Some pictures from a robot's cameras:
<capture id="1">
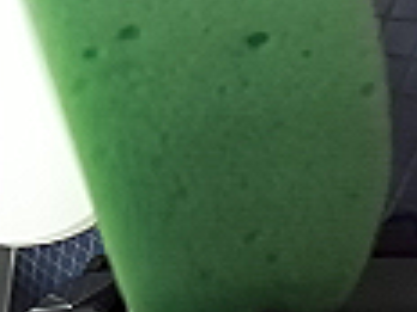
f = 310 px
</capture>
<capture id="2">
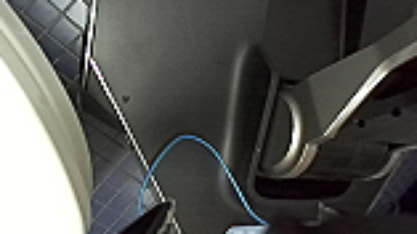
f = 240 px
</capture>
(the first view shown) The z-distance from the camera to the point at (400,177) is fifty-three centimetres.
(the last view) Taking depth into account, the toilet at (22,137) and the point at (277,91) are twenty-seven centimetres apart.
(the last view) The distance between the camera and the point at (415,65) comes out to twenty-two centimetres.
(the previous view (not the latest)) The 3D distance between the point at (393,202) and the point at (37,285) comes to one hundred one centimetres.
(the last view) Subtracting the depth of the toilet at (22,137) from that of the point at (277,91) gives seventeen centimetres.
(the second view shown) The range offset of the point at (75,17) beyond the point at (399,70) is twenty-nine centimetres.
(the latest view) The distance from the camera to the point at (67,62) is fifty-three centimetres.
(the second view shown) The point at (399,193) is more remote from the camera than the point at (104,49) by eighty-five centimetres.
